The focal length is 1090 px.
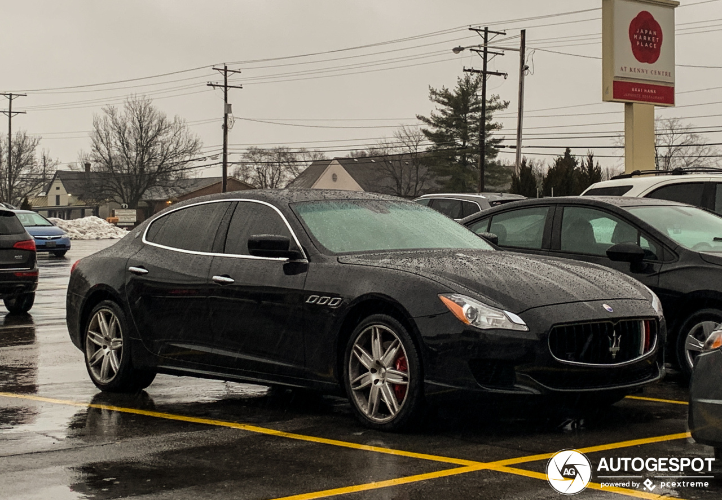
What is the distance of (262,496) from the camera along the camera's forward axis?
5.09 metres

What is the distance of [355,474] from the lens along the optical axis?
555 centimetres

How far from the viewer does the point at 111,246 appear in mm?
9188

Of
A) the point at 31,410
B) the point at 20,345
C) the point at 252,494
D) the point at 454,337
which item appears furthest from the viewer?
the point at 20,345

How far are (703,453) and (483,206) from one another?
1564 centimetres

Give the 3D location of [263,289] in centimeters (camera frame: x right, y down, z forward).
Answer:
(-67, 27, 743)

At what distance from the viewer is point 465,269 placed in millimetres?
6781

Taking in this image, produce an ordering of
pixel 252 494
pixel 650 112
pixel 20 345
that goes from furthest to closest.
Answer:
pixel 650 112 > pixel 20 345 > pixel 252 494

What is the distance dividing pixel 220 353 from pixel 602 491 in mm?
3341

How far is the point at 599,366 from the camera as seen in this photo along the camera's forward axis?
256 inches

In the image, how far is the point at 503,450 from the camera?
6.14 m

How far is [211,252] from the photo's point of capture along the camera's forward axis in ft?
26.4

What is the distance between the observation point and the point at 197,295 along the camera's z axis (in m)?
7.90

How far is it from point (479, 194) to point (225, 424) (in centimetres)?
1637

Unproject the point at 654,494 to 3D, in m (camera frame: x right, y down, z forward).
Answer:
(1.37, 1.14, 5.08)

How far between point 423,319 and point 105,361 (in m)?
3.25

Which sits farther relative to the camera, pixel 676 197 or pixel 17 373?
pixel 676 197

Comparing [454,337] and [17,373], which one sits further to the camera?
[17,373]

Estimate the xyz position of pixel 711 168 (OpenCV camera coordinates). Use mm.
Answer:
(4215, -977, 13094)

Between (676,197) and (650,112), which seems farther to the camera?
(650,112)

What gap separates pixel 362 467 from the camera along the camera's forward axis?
5.73 m

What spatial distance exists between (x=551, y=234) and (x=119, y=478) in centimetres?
535

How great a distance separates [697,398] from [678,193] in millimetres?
7548
